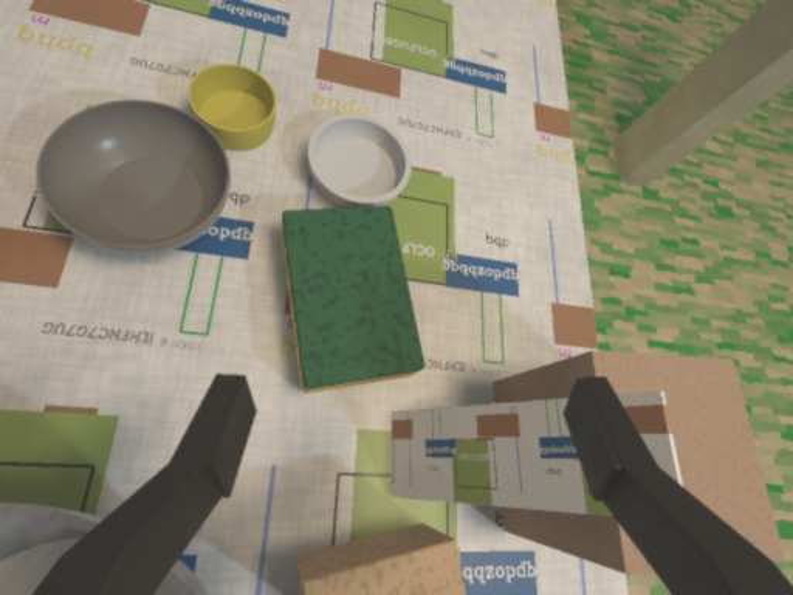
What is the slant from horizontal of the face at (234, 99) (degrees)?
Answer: 1 deg
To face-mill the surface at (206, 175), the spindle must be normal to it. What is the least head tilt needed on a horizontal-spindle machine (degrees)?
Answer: 50 deg
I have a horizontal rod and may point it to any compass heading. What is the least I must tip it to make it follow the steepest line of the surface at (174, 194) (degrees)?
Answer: 0 deg
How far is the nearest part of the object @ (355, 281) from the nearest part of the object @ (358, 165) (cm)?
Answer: 0.7 centimetres
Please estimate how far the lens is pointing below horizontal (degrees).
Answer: 66 deg
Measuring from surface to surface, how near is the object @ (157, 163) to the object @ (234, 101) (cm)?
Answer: 0.7 centimetres
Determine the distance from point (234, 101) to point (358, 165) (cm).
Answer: 9.0 centimetres
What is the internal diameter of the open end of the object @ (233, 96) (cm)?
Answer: 4.7 centimetres
